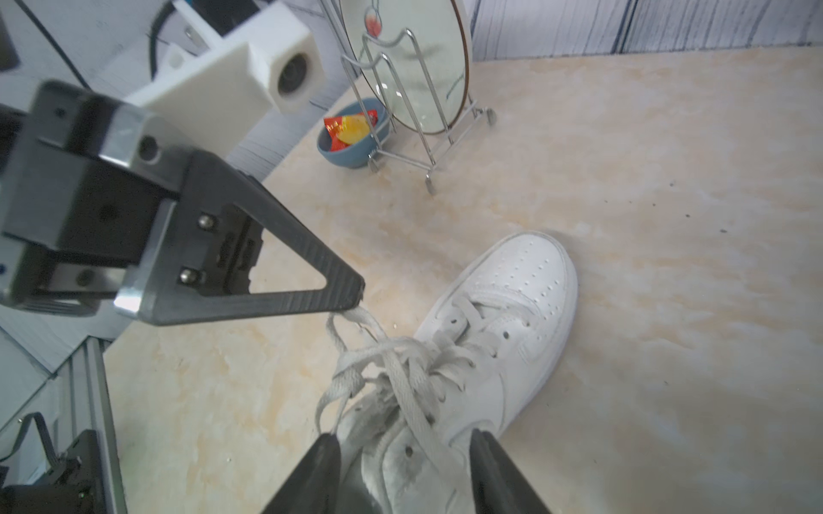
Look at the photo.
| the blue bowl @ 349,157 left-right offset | Left 3 in |
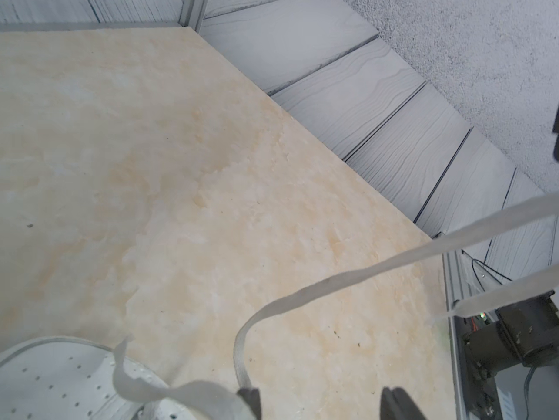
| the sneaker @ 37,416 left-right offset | Left 5 in |
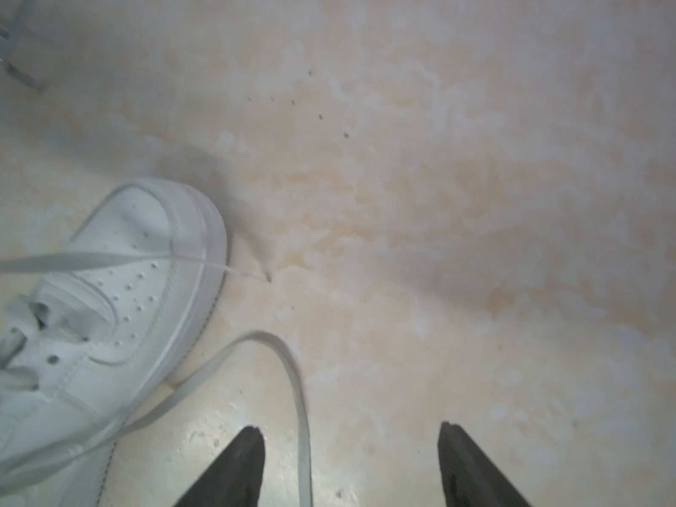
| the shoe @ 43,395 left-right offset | Left 5 in |
